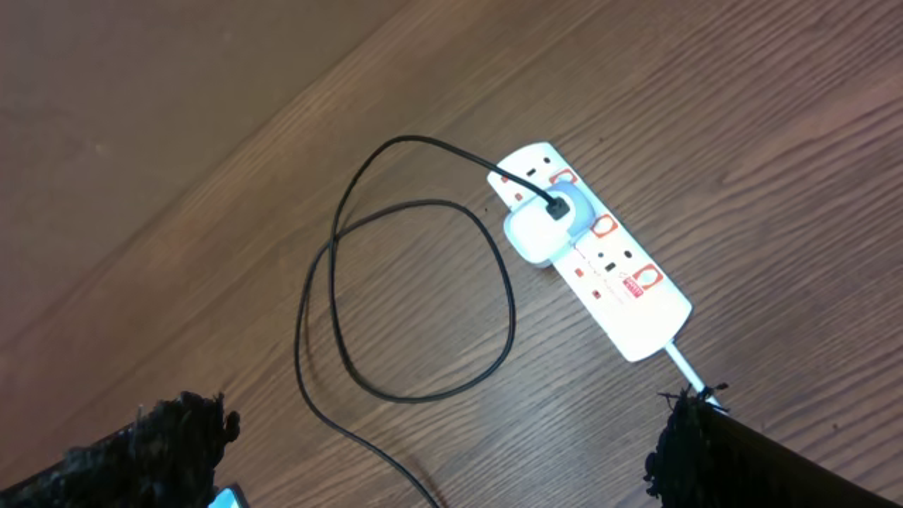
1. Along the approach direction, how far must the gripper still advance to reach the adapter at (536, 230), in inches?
Approx. 10.6 in.
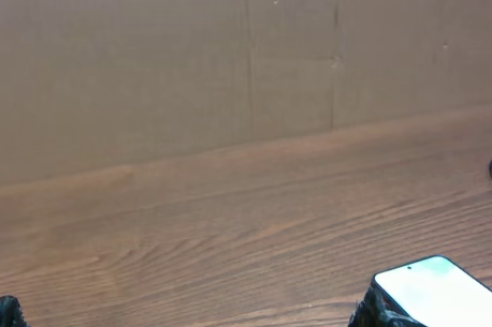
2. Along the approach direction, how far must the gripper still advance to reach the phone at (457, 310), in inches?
Approx. 5.1 in.
